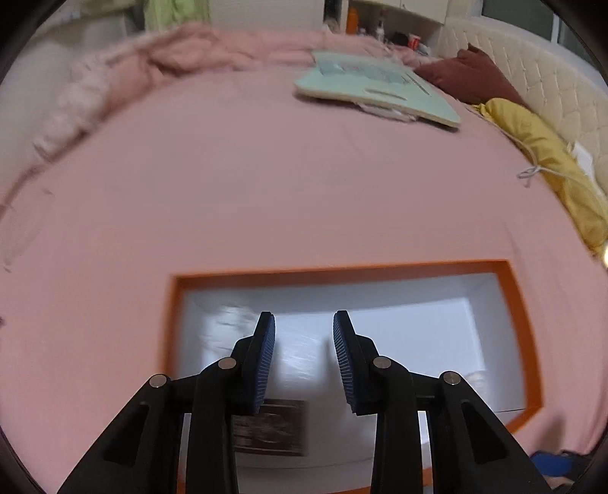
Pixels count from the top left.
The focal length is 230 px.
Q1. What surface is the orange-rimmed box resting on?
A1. It is resting on a bed covered with a pink sheet.

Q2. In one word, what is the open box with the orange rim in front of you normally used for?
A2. Storage

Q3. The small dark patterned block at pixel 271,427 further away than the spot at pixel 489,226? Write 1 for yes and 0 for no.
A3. 0

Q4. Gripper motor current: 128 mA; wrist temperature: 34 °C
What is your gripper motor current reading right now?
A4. 128 mA

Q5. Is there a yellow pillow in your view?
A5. Yes, there is.

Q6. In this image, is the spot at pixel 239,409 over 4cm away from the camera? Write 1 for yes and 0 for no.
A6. 1

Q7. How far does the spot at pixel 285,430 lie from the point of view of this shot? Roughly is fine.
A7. The range from the camera to the spot at pixel 285,430 is 13cm.

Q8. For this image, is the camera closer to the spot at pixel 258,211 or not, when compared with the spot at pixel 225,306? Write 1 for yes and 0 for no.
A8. 0

